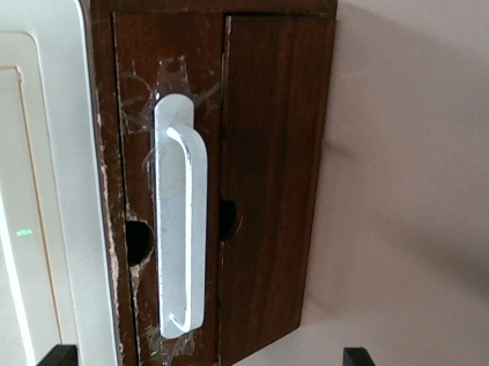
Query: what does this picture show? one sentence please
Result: a close-up of a worn dark brown wooden unit with a white handle taped to its front, next to a pale panel and a plain light surface.
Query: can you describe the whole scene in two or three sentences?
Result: a dark brown wooden unit with two front panels and round cutout holes fills the middle of the view, and a white handle is stuck to one panel with clear tape. a whitish panel with rounded corners is on the left, and a plain pinkish surface with soft shadows is on the right. small dark tips, probably the gripper's, poke in at the bottom edge.
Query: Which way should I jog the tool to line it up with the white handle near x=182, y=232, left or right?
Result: left
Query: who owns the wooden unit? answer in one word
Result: unknown
